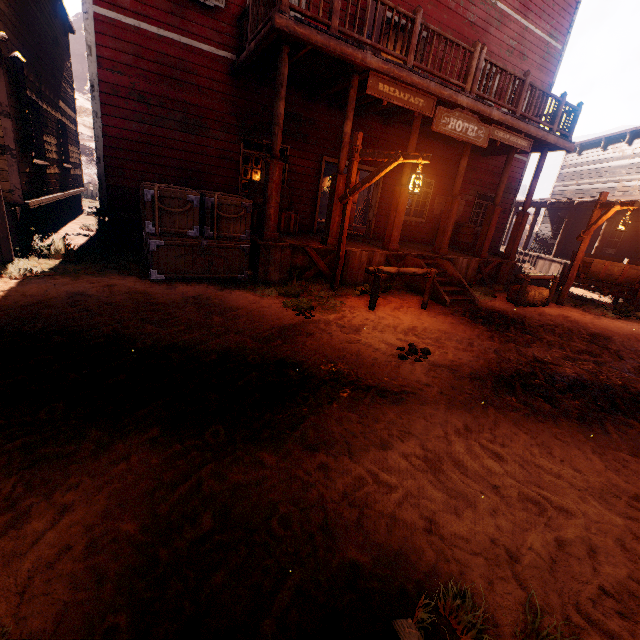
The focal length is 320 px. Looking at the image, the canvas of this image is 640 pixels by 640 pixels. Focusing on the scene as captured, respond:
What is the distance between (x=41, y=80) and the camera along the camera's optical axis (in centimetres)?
904

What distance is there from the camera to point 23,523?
1845 millimetres

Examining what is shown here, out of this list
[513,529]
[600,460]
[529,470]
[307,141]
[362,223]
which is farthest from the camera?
[362,223]

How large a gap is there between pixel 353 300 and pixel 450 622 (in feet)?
19.4

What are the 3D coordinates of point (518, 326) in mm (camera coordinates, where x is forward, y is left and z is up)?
(7219, -4478, -147)

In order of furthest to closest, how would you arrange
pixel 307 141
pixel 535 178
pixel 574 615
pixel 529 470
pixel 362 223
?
pixel 362 223 > pixel 535 178 > pixel 307 141 > pixel 529 470 > pixel 574 615

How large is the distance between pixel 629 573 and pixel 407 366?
2.71 m

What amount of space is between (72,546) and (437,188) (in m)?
13.8

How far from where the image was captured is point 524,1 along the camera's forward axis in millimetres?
11203

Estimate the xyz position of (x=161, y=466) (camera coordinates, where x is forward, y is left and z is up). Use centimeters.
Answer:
(235, 116, -107)

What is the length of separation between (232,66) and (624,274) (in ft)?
40.1

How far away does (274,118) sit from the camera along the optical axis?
6477 mm

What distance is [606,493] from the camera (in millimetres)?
2715

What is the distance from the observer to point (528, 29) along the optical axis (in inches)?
460

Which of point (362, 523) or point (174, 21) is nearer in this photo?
point (362, 523)

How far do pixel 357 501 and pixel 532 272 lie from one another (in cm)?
1748

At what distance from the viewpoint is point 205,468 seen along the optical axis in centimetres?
236

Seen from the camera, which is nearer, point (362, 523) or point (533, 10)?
point (362, 523)

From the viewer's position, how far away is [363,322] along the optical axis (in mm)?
5969

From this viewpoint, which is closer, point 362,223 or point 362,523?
point 362,523

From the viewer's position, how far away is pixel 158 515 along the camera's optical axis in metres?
2.00

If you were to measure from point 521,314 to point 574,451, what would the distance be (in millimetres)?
5977

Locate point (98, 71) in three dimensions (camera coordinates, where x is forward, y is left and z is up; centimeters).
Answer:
(696, 482, 540)
